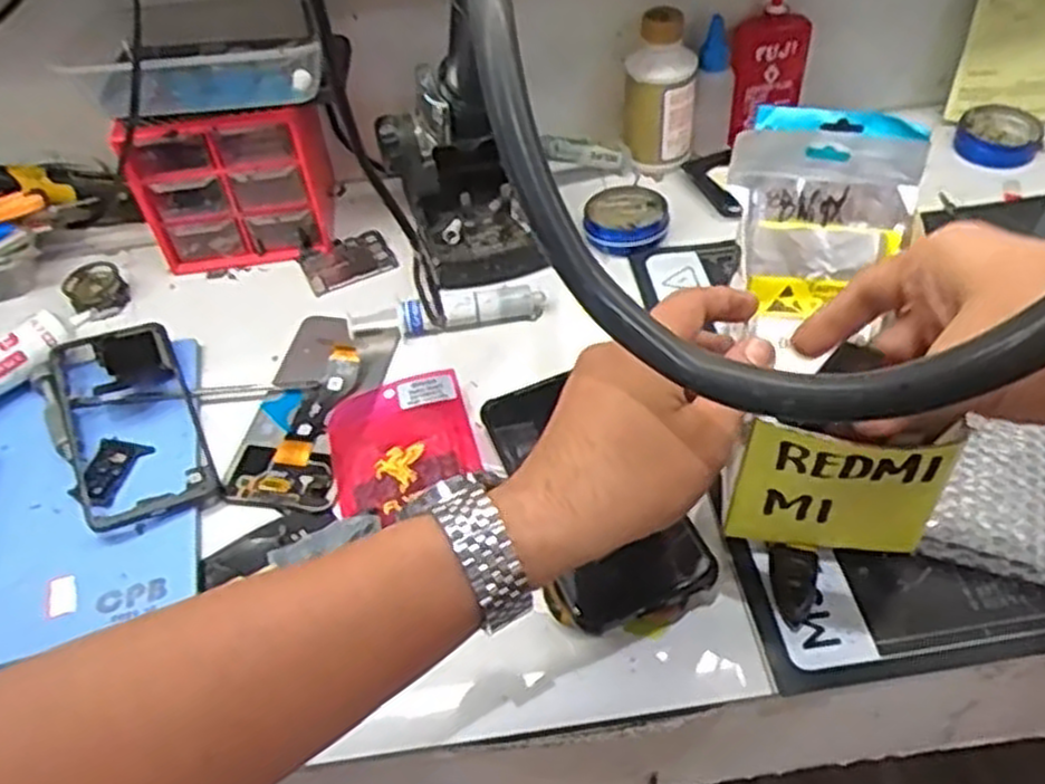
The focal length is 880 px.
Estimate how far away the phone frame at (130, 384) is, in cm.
54.6
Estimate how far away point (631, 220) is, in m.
0.645
